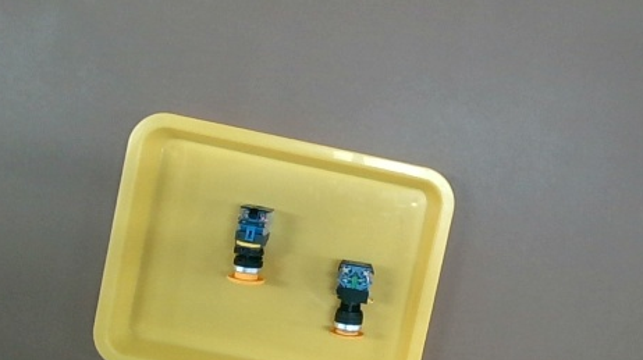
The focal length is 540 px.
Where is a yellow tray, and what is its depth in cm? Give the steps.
Pixel: (171, 317)
Edge pixels: (112, 234), (432, 299)
Apparent size = √((432 − 112)² + (299 − 234)²) = 327 px
Physical size ≈ 33.2 cm
Depth = focal length × physical size / apparent size = 540 × 33.2 / 327 = 54.8 cm
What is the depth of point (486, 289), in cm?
58.1
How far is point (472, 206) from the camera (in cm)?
57.6
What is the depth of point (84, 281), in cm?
56.6
